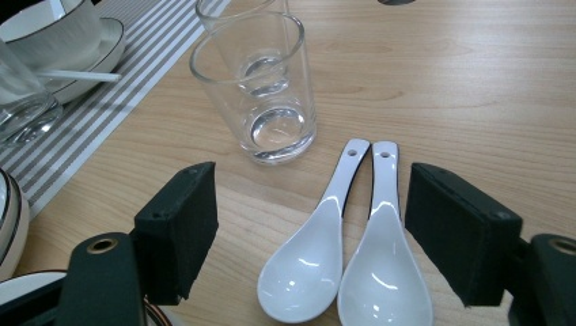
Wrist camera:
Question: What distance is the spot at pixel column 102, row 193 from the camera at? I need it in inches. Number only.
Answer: 10

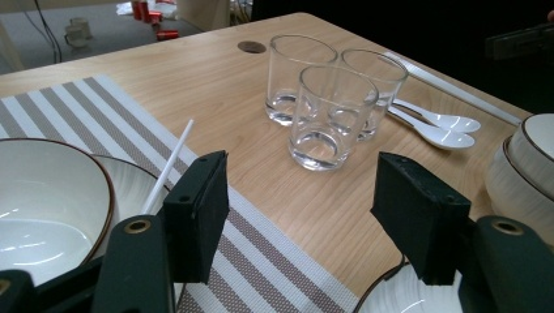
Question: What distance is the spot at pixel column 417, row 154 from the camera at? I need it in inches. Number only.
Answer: 13

